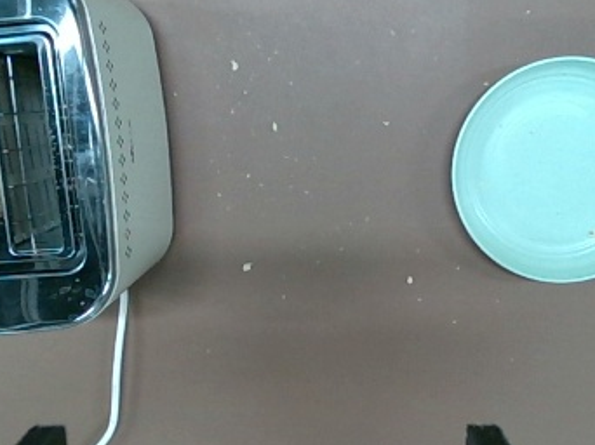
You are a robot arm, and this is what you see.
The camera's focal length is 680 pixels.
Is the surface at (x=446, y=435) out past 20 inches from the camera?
Yes
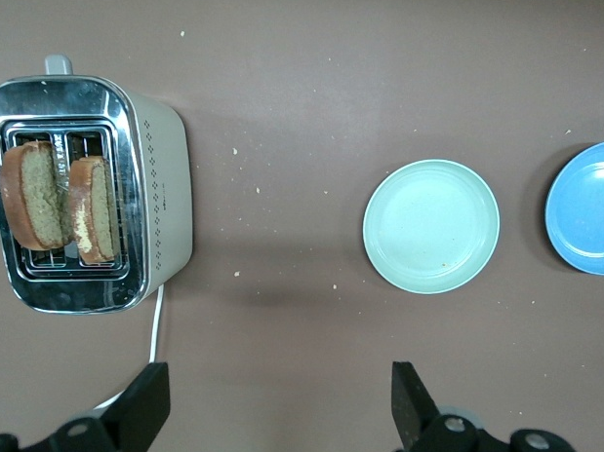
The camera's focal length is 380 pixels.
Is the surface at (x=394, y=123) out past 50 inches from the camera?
No
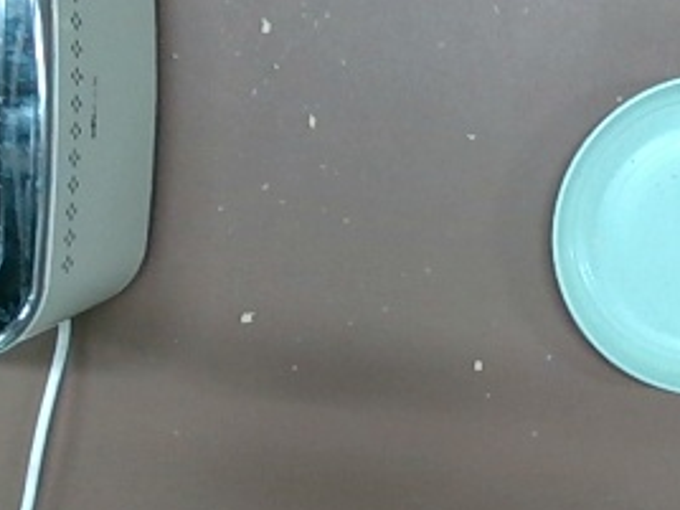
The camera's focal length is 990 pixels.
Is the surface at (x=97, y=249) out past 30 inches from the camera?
No
